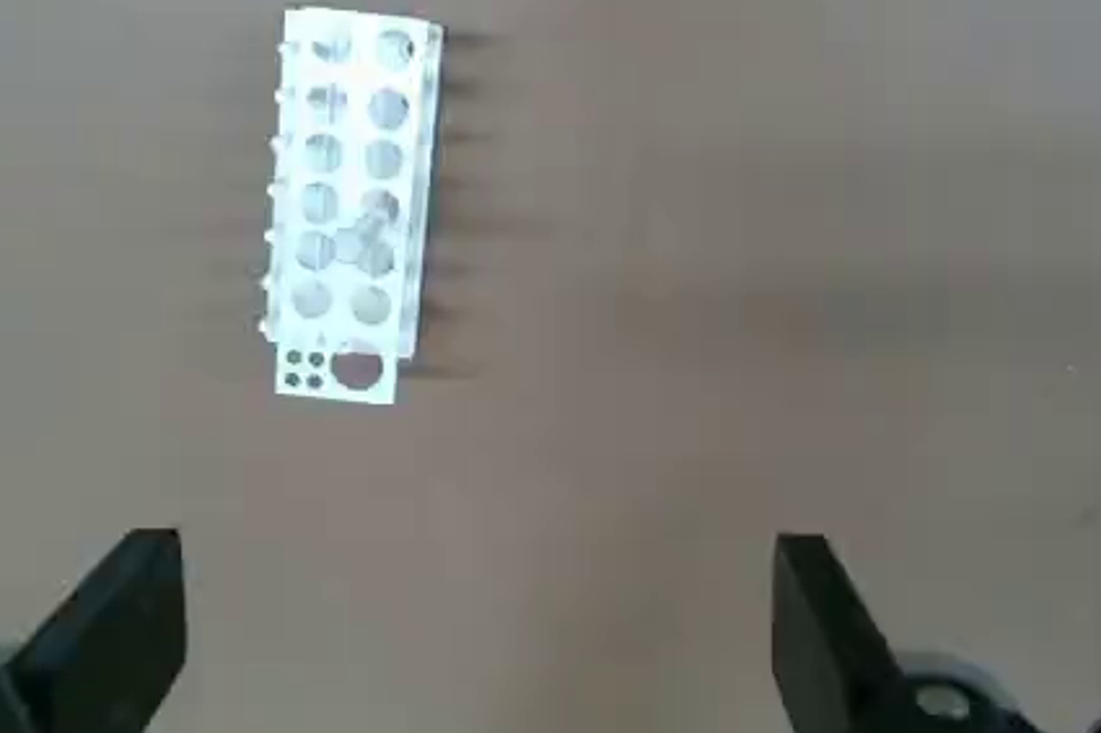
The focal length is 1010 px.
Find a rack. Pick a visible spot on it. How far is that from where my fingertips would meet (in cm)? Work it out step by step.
Where the fingertips would meet: pixel (485, 547), depth ≈ 15.6 cm
Rack: pixel (356, 211), depth ≈ 56.6 cm
Ahead = object depth - fingertip depth = 56.6 - 15.6 = 41.0 cm
Right of the fingertips ≈ -9.4 cm
Down from the fingertips ≈ -5.7 cm
Total distance = √(ahead² + right² + down²) = √(41.0² + (-9.4)² + (-5.7)²) = 42.4 cm
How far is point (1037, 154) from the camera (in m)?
0.657
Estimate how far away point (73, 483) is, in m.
0.695
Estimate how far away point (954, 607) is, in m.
0.709
